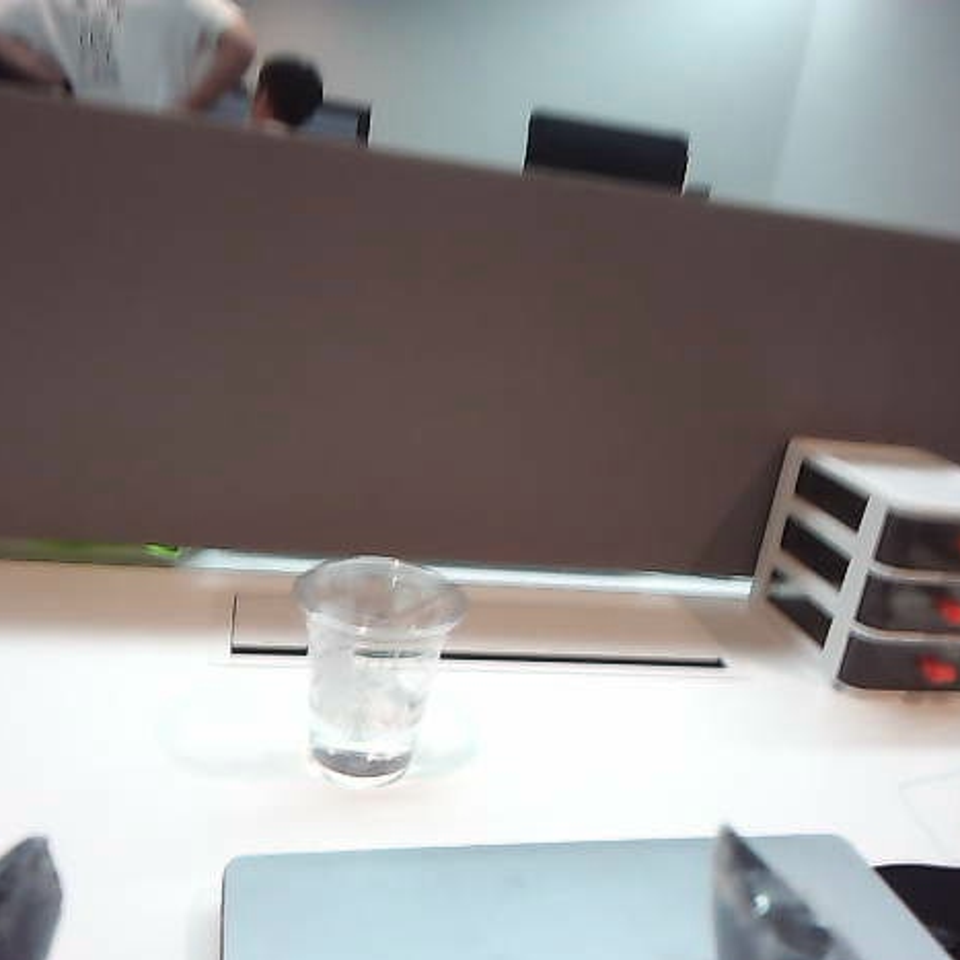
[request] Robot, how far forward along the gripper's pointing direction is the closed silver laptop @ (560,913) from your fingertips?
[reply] 209 millimetres.
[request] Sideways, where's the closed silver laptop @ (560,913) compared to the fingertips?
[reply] 46 millimetres right.
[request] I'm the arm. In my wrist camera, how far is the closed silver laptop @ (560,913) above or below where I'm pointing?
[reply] 284 millimetres down.
